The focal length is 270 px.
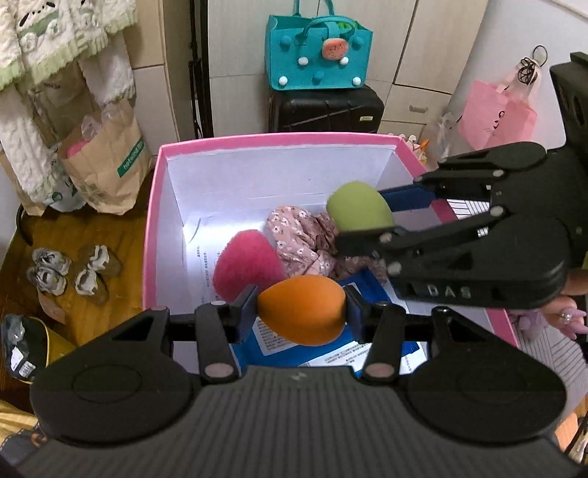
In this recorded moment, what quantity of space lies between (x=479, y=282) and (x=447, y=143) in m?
1.23

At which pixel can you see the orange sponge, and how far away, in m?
(301, 311), 0.134 m

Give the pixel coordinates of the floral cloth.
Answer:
(305,239)

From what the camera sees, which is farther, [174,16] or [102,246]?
[102,246]

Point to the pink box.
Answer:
[154, 221]

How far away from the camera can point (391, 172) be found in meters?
0.25

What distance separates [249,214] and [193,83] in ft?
3.28

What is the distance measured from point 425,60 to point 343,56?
48.1cm

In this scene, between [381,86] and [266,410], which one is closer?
[266,410]

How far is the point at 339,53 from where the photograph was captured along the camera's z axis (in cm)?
63.8

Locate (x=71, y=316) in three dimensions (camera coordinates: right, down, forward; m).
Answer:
(-0.861, 0.341, 0.744)

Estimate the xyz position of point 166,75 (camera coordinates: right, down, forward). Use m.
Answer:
(-0.496, -0.574, 0.844)

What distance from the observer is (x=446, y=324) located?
8.3 centimetres

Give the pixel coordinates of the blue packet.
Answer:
(368, 291)

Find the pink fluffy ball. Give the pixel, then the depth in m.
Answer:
(248, 263), 0.214 m

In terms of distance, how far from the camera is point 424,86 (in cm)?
97.3

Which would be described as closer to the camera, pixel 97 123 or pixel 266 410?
pixel 266 410

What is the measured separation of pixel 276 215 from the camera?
23.9cm

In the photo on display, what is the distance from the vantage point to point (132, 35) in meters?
0.66

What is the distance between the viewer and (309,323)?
132 mm

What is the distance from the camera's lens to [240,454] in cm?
3.4

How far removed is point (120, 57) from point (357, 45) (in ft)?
2.59
